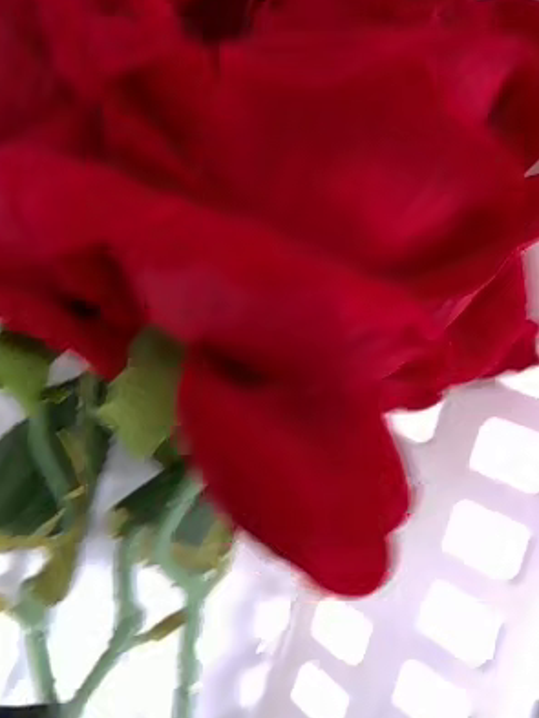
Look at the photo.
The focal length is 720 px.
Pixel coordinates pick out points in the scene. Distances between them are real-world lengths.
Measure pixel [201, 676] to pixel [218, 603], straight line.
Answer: Approx. 0.026 m
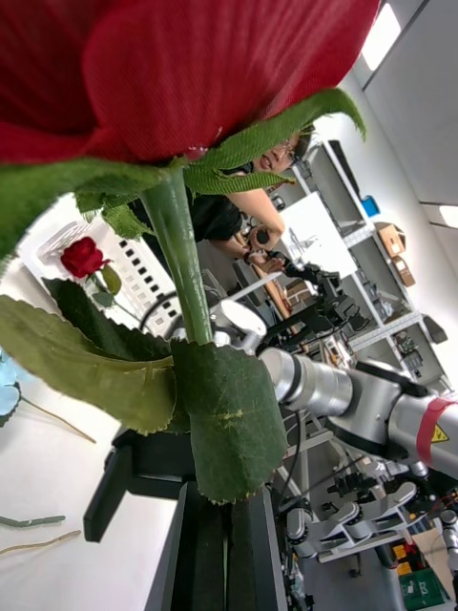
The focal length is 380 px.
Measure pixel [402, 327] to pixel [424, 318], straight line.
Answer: Approx. 0.328 m
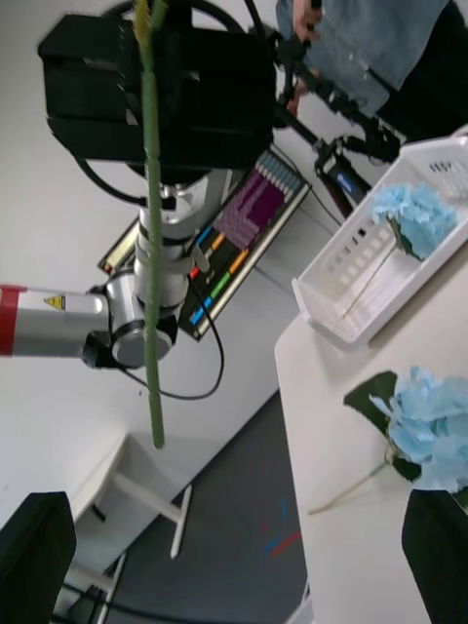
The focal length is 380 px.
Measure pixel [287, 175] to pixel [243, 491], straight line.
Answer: Approx. 1.884 m
